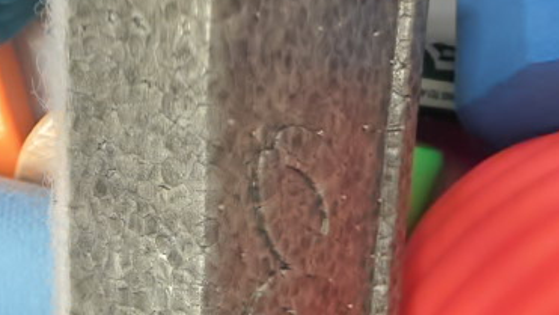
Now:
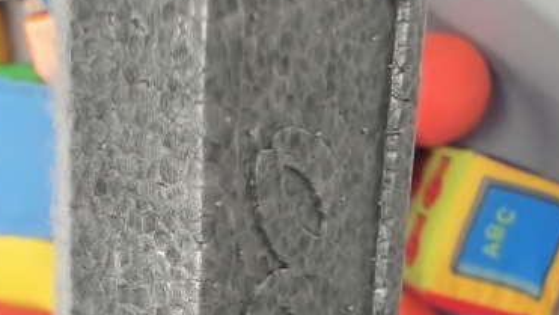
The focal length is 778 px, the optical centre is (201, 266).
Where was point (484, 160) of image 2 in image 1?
out of view
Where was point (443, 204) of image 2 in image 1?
out of view
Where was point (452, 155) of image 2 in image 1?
out of view
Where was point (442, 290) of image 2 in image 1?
out of view
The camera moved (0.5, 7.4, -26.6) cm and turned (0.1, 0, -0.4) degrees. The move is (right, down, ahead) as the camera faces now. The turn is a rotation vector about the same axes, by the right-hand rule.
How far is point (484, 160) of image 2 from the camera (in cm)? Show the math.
Same point in image 1: out of view, so can't triangulate
Depth by eye ≈ 38.9 cm
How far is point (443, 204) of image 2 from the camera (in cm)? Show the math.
Same point in image 1: out of view, so can't triangulate
Depth by eye ≈ 39.9 cm
